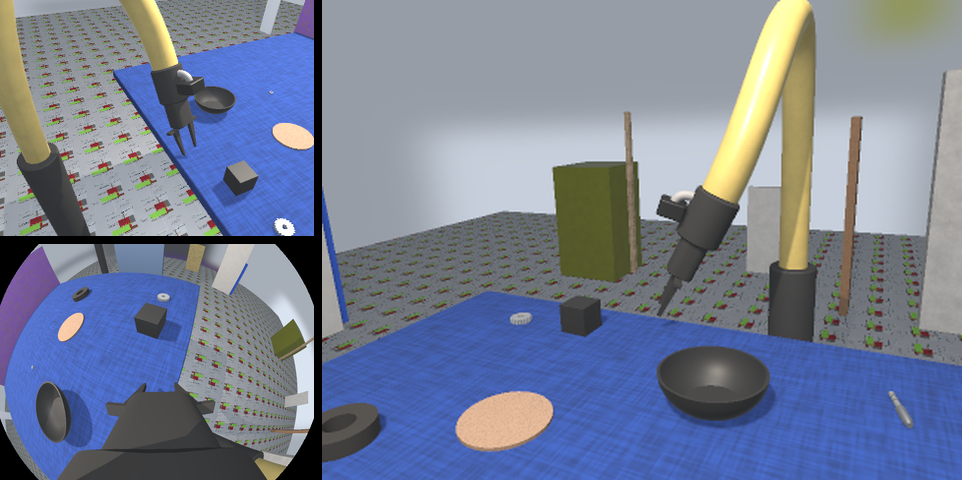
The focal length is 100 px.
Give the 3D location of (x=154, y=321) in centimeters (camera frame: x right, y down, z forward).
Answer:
(-0.4, -6.5, 16.0)

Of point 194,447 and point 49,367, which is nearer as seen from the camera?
point 194,447

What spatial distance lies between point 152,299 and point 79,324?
0.210 meters

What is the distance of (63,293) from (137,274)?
40.9 centimetres

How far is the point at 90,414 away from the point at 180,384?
0.896m

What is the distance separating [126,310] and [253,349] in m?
1.877

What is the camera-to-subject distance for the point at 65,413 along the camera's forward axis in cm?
10.7

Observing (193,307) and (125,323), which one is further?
(193,307)

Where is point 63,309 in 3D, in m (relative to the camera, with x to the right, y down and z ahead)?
(-0.357, -0.199, 0.245)

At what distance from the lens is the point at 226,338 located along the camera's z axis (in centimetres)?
117.9

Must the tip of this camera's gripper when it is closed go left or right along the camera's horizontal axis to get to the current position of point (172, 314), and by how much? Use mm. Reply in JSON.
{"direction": "right", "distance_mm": 33}

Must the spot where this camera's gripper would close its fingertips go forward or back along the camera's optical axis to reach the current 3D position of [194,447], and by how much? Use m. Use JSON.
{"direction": "back", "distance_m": 0.121}

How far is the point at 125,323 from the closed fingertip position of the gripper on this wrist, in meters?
0.155

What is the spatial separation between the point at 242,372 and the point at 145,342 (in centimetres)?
140.8

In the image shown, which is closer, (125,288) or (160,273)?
(125,288)

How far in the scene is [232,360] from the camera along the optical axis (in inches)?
42.19

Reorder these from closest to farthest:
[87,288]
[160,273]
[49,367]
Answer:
1. [49,367]
2. [87,288]
3. [160,273]

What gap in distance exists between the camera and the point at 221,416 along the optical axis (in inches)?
33.31

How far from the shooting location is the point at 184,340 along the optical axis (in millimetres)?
202

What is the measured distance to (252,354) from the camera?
112.4 cm

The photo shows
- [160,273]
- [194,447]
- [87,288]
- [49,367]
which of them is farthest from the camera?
[160,273]

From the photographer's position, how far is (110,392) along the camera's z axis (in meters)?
0.162

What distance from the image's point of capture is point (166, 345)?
196 mm

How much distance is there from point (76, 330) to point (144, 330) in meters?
0.188

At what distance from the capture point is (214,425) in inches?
32.03

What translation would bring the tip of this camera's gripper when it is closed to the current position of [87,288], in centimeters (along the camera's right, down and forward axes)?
(-26.1, -30.0, 10.8)

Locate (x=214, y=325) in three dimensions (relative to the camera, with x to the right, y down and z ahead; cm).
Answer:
(81.2, -51.5, 124.6)
